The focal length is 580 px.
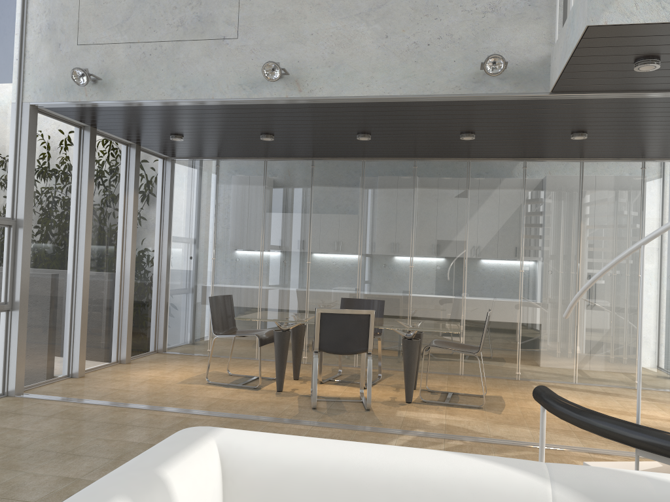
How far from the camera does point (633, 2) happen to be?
3.15 m

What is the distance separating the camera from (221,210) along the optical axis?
25.7ft

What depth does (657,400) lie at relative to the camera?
6214 mm

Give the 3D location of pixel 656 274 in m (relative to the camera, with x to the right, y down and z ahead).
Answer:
(3.74, 0.28, 6.75)

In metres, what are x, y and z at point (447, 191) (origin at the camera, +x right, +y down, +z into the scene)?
(1.41, -0.74, 7.28)

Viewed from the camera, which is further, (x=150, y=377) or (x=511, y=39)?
(x=150, y=377)

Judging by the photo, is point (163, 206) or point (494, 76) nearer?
point (494, 76)

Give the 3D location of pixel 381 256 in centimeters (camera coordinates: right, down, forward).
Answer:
(60, 7, 742)

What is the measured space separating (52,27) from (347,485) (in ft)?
16.9

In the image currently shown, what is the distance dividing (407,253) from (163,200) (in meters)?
3.43

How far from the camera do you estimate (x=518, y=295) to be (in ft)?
23.1

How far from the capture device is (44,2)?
210 inches

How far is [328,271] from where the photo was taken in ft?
24.7

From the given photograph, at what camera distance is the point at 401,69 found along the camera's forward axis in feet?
15.3

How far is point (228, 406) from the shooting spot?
17.2ft

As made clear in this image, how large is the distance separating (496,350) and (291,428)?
3392 millimetres

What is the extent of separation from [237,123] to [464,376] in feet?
13.2

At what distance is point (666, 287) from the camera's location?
6739mm

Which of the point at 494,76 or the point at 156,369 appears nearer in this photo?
the point at 494,76

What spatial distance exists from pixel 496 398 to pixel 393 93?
3.32 meters

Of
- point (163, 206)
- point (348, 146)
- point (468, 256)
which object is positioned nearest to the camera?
point (348, 146)

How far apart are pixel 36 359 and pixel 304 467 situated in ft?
15.6

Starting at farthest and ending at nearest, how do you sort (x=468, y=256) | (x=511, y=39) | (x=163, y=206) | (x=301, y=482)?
1. (x=163, y=206)
2. (x=468, y=256)
3. (x=511, y=39)
4. (x=301, y=482)
